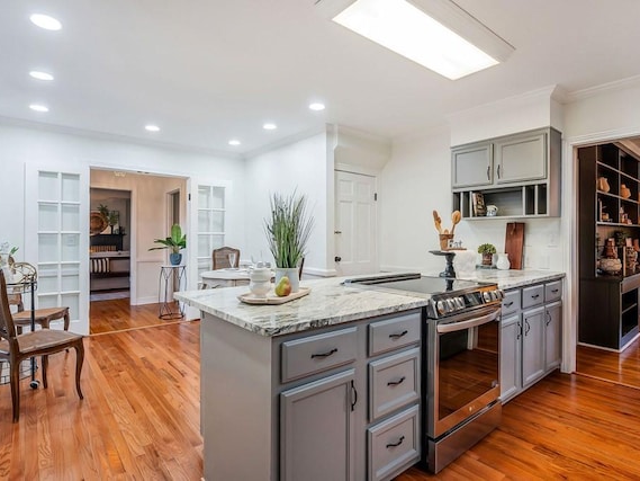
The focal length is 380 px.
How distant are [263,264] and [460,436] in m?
1.49

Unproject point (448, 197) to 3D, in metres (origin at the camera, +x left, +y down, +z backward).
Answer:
(-1.47, -0.49, -4.34)

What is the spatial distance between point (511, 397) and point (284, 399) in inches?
83.2

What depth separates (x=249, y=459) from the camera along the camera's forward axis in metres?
1.57

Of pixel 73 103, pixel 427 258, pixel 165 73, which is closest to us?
pixel 165 73

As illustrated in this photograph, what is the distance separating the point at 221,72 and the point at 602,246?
473cm

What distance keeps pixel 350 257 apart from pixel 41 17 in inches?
142

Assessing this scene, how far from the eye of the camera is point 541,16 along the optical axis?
219 centimetres

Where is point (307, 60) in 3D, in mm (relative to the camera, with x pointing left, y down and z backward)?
(90, -1309, -2745)

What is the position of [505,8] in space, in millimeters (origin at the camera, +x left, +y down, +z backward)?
(-1031, -1288, -2109)

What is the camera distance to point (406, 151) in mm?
4813

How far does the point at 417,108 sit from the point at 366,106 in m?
0.53

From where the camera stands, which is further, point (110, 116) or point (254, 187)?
point (254, 187)

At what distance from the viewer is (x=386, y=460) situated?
1857 millimetres

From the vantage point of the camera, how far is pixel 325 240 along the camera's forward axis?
4392mm

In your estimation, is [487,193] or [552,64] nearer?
[552,64]

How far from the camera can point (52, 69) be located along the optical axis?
2.87 metres

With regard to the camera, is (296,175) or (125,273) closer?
(296,175)

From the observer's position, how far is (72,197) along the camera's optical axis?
4.56 meters

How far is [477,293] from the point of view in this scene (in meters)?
2.32

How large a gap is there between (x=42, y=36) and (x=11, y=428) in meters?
2.52

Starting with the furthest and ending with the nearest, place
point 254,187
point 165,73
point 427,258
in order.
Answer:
point 254,187 > point 427,258 > point 165,73

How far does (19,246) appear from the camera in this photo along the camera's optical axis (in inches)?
165
